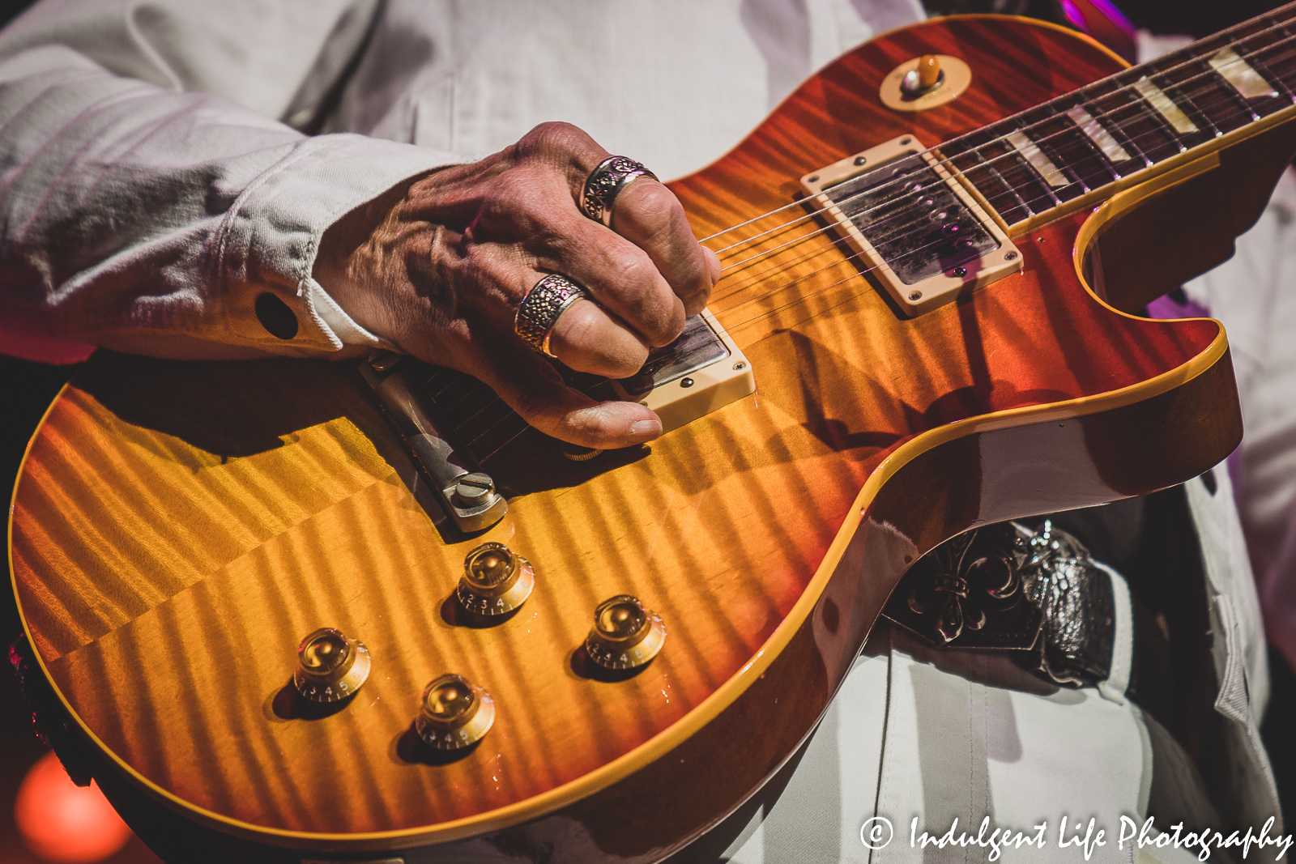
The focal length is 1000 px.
Between the silver ring at [544, 310] and the fret wire at [1119, 132], the more distant from the lens is the fret wire.
In camera coordinates, the cream pickup mounting ring at [913, 226] has a depth of 15.7 inches.
Relative to the camera, the spot at pixel [66, 29] is deeper than the spot at pixel [1052, 608] by 2.7 inches.
The spot at pixel [815, 420] appears at a camera distance of 13.9 inches.
